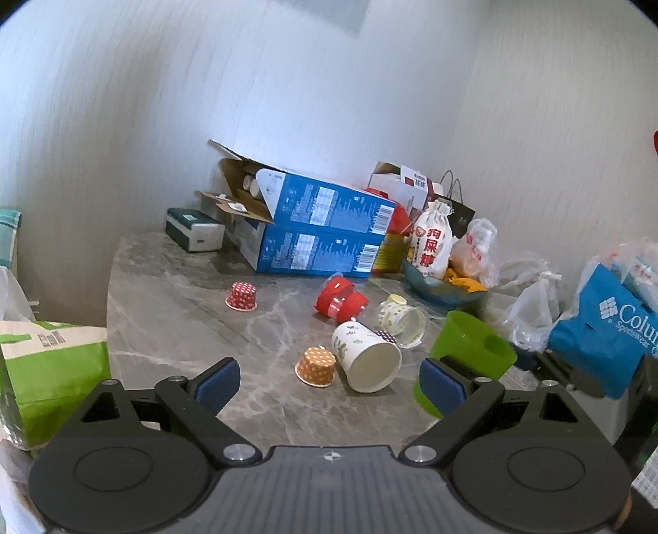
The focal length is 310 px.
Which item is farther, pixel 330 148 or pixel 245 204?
pixel 330 148

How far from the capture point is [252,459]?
0.058 meters

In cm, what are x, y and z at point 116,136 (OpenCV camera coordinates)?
(-47.4, -34.6, 49.9)

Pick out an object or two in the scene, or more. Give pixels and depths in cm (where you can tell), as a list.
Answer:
- blue Columbia bag (604, 329)
- white pouch (432, 242): 69.2 cm
- clear patterned cup (405, 318)
- marble table (185, 312): 40.0 cm
- red cup (339, 298): 48.1 cm
- white paper cup (366, 357): 33.8 cm

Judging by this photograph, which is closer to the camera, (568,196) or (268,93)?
(268,93)

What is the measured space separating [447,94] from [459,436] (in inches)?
51.87

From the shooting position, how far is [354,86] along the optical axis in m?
0.777

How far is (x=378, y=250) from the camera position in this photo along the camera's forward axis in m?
0.755

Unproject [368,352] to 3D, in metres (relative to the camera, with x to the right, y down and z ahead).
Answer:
(0.044, 0.069, 0.336)

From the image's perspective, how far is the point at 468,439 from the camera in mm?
66

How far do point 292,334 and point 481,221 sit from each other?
555 millimetres

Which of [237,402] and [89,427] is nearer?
[89,427]

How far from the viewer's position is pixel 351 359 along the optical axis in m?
0.339

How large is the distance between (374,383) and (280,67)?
30.19 inches

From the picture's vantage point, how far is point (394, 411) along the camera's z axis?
33.9 cm

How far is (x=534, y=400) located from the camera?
0.245 feet

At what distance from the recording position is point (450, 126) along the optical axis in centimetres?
108.2

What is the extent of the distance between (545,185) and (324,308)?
939 millimetres
